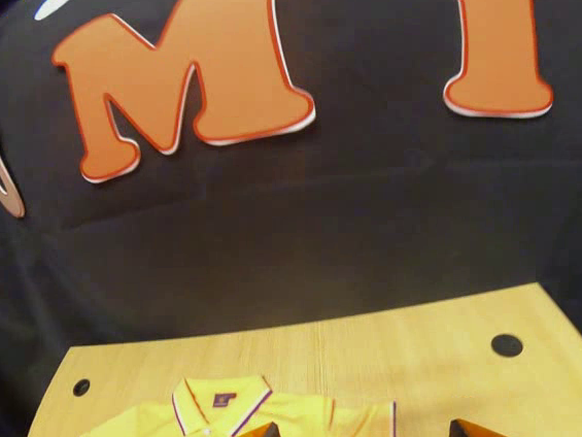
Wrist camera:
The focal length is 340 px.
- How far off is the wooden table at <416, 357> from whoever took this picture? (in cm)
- around 41.6 cm
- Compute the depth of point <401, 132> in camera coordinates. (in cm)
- around 38.6 cm
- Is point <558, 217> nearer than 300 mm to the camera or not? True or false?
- false
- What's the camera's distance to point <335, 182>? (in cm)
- around 43.2 cm
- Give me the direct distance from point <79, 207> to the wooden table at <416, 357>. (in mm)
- around 604 mm
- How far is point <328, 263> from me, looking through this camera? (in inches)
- around 19.9 in
